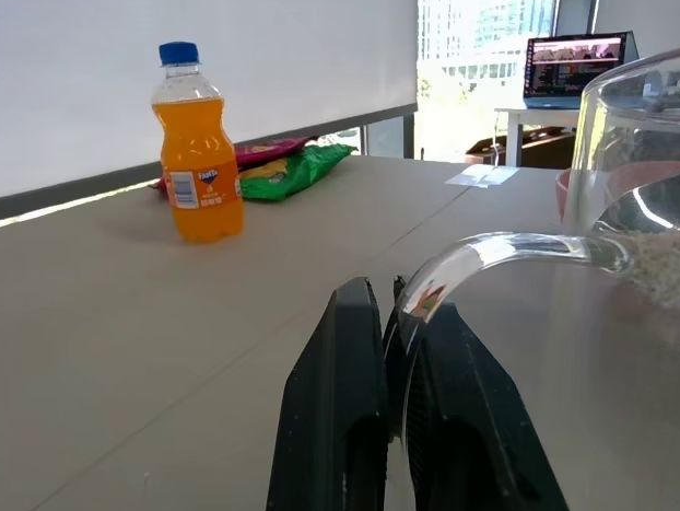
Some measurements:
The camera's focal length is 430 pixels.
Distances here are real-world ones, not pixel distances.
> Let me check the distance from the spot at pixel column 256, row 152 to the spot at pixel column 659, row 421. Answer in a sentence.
The spot at pixel column 256, row 152 and the spot at pixel column 659, row 421 are 0.465 m apart.
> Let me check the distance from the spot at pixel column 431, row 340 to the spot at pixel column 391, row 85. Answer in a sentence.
The spot at pixel column 431, row 340 and the spot at pixel column 391, row 85 are 1.327 m apart.
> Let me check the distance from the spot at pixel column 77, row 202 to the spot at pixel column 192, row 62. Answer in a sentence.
The spot at pixel column 77, row 202 and the spot at pixel column 192, row 62 are 0.403 m apart.
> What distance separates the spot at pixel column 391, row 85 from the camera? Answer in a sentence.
From where the picture was taken, the spot at pixel column 391, row 85 is about 1.285 m away.
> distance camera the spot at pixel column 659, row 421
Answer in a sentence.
Seen from the camera, the spot at pixel column 659, row 421 lies at a depth of 0.164 m.
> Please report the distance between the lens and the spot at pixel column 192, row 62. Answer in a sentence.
The spot at pixel column 192, row 62 has a depth from the camera of 0.345 m.
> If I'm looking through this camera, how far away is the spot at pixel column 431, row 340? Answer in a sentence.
In this image, the depth of the spot at pixel column 431, row 340 is roughly 0.072 m.
